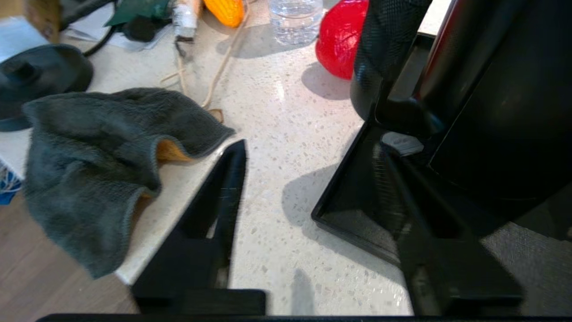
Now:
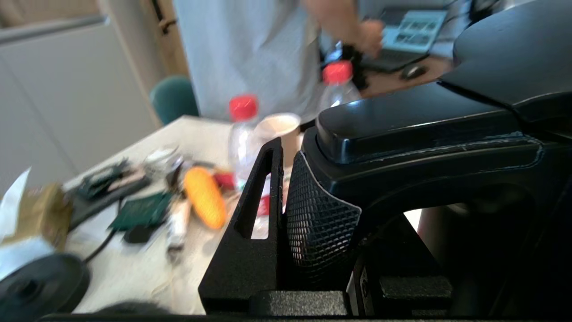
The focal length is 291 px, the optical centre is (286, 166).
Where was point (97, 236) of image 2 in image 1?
[94, 35]
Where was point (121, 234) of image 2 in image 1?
[121, 32]
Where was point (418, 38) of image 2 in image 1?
out of view
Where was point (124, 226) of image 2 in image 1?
[123, 20]
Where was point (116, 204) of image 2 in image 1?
[111, 5]
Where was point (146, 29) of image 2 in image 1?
out of view
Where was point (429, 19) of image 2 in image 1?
out of view
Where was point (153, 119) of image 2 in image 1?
out of view
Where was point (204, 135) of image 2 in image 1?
out of view
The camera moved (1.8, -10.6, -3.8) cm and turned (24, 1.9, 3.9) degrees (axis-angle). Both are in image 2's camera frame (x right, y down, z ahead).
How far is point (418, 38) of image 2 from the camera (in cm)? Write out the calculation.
Same point in image 1: out of view, so can't triangulate
Depth by eye ≈ 121.4 cm
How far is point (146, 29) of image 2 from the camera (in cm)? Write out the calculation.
Same point in image 1: out of view, so can't triangulate
Depth by eye ≈ 200.0 cm
